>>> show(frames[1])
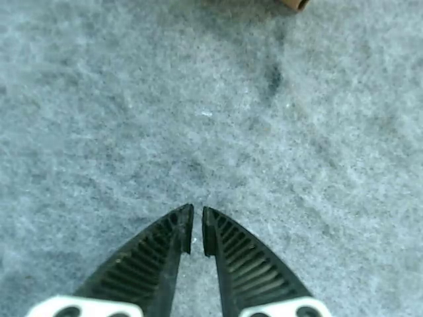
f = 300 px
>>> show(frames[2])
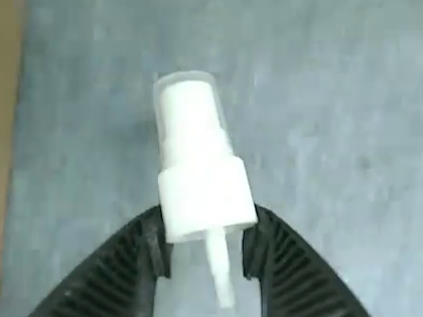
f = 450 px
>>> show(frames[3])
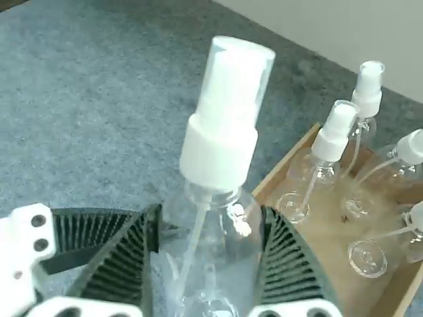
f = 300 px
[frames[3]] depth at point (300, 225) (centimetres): 30.8
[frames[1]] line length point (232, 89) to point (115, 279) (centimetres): 9.4
